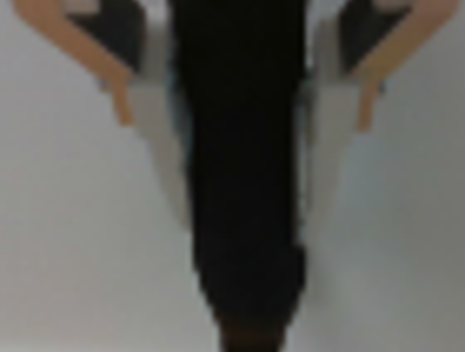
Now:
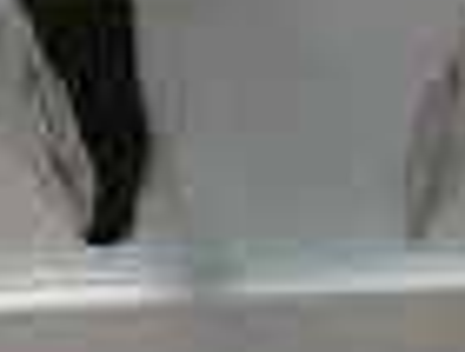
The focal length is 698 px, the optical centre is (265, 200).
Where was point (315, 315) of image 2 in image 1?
out of view
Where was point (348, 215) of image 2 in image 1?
[119, 324]
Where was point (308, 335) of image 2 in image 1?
out of view
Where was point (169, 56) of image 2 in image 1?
out of view
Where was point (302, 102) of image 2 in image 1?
[19, 201]
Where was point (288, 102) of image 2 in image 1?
[5, 200]
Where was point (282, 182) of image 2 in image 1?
[32, 283]
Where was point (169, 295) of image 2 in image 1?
out of view
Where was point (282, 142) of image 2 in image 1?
[15, 241]
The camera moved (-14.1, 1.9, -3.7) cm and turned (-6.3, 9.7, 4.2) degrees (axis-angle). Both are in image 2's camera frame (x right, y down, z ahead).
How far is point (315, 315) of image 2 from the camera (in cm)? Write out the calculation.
In image 1: out of view, so can't triangulate
Estimated depth ≈ 35.0 cm
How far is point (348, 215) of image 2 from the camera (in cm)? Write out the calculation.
In image 1: (119, 324)
Lens distortion: small
With the camera's turn undone = (119, 324) rotated by (6.3, -9.7, -4.2) degrees = (0, 265)
Disparity in x = 0 − 348 = -348 px
Pixels from centre = 0 − 265 = -265 px
Depth = (focal length × move right − pixels from centre × move ahead) ÷ disparity = (698 × (-14.1) − (-265) × (-3.7)) ÷ (-348) = (-9841.8 − 980.5) ÷ (-348) = -10822.3 ÷ (-348) = 31.1 cm
